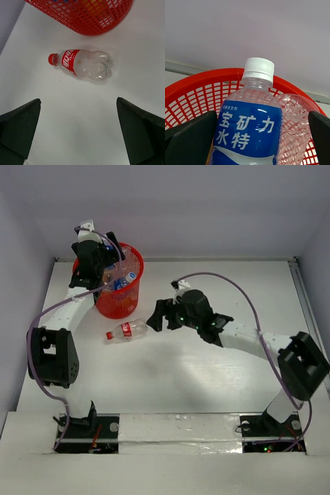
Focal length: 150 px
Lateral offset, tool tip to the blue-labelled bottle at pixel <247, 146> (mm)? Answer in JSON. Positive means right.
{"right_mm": -10}
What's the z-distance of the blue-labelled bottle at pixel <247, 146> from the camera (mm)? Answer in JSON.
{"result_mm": 116}
